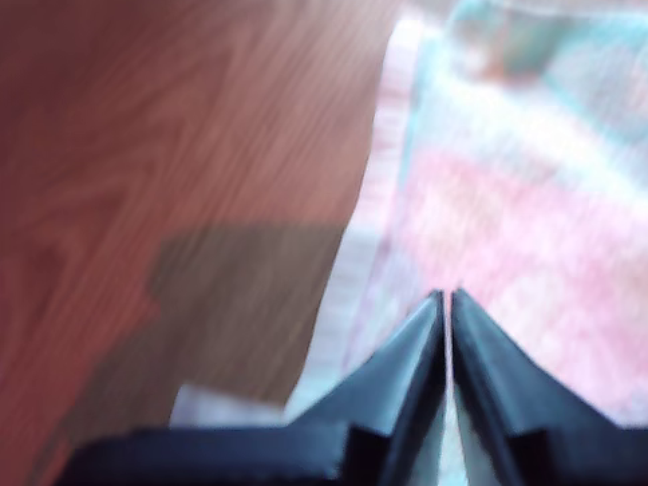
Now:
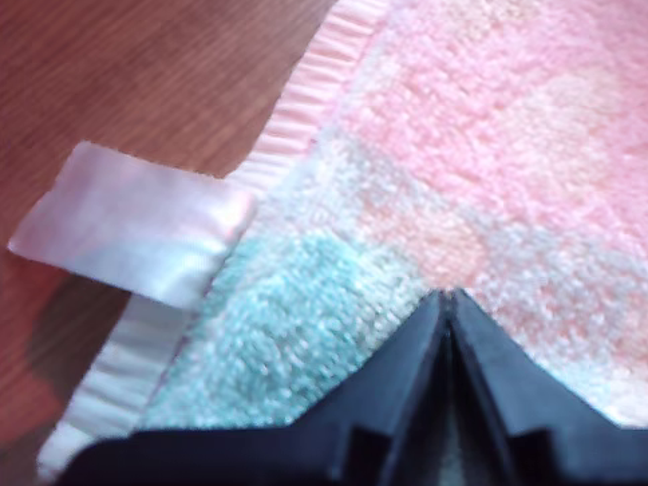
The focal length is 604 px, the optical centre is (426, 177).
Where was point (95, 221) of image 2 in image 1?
hidden
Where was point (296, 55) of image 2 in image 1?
[319, 280]
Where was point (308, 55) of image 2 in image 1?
[328, 280]
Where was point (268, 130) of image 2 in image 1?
[311, 352]
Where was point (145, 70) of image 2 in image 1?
[211, 319]
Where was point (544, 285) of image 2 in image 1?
hidden
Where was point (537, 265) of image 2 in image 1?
hidden
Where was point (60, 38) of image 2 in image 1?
[143, 305]
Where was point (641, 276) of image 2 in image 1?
hidden
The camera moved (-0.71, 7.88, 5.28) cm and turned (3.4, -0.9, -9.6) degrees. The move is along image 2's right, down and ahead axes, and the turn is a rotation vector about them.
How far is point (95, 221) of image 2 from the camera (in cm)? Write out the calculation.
Match in image 1: hidden, so can't triangulate
Depth by eye: about 13.3 cm
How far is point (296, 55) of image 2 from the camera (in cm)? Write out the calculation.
Match in image 1: (319, 280)
Lens distortion: small
Corrected for the turn = (319, 280) rotated by (-3.4, 0.9, 9.6) degrees = (309, 298)
Shift in y = 298 - 55 = 243 px
Pixels from centre = 298 - 177 = 121 px
Depth = (focal length * move down - pixels from centre * move ahead) / shift = (604 * 7.88 - 121 * 5.28) / 243 = (4759.52 - 638.88) / 243 = 4120.64 / 243 = 17.0 cm
